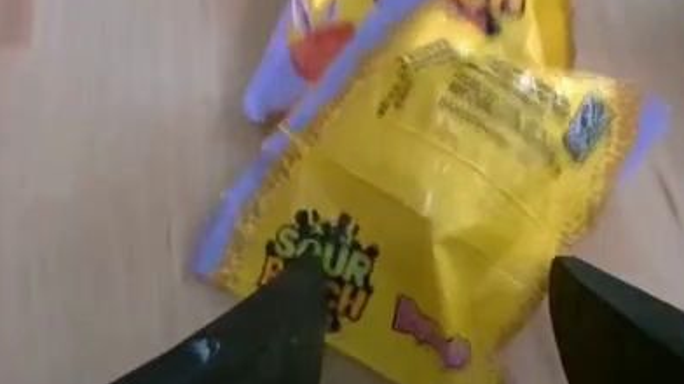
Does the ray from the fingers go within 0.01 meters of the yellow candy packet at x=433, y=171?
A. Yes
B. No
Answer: B
